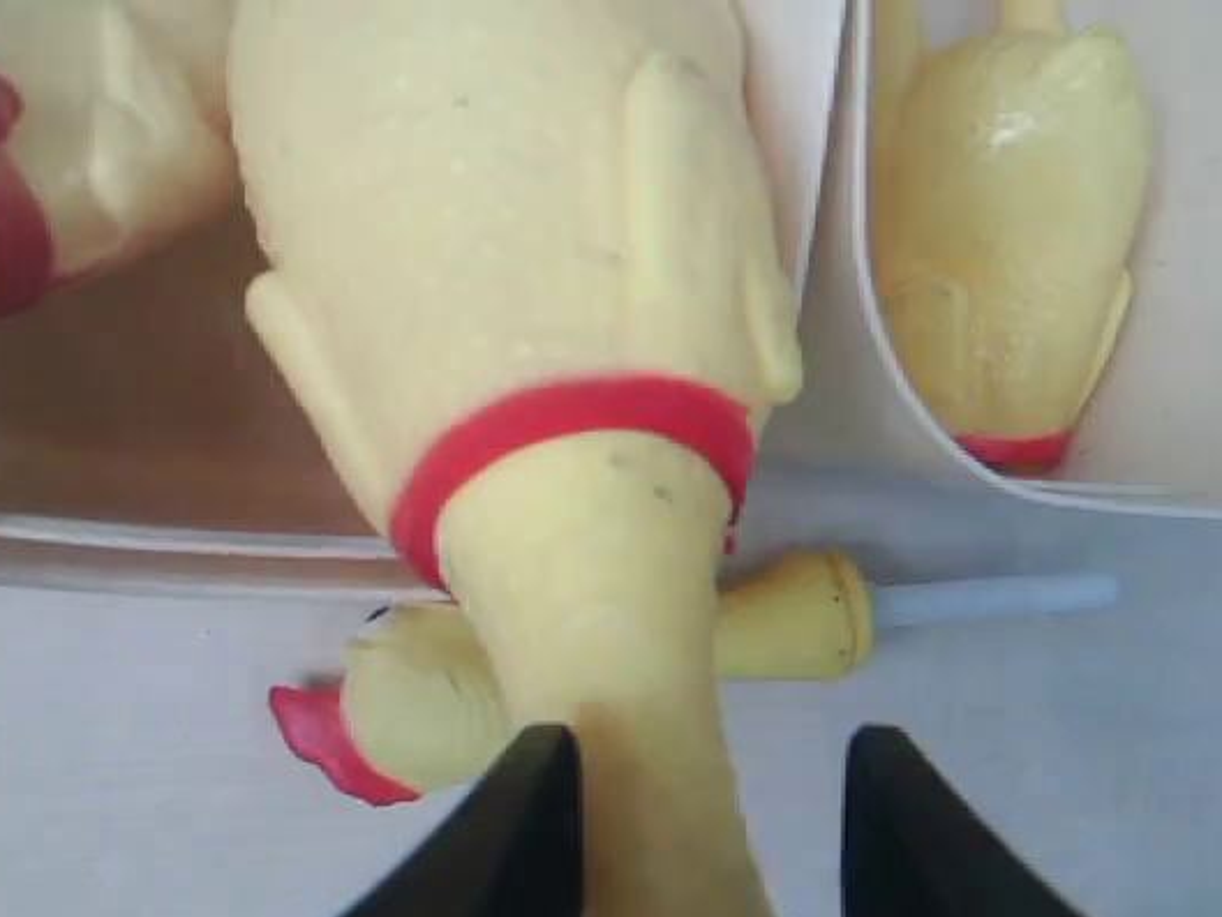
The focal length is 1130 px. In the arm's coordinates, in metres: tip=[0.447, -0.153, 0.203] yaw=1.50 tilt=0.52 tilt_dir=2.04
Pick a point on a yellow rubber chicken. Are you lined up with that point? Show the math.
Yellow rubber chicken: at (1015, 139)
Going straight down, the gripper lands at: (691, 784)
Gap right in the picture ≈ 0.163 m
Gap up in the picture ≈ 0.112 m
Picture right, in the arm's axes = (cos(yaw), sin(yaw)) = (cos(1.50), sin(1.50)) = (0.071, 0.997)
Picture up, in the arm's axes = (-sin(yaw), cos(yaw)) = (-0.997, 0.071)
Move = gap right · picture right + gap up · picture up = 0.163 · (0.071, 0.997) + 0.112 · (-0.997, 0.071) = (-0.100, 0.170) m
Goal = tip + move = (0.447, -0.153) + (-0.100, 0.170) = (0.347, 0.017) m
Distance to move = √((-0.100)² + 0.170²) = 0.197 m
Lined up (within 0.02 m)? 0.197 ≥ 0.02, so no
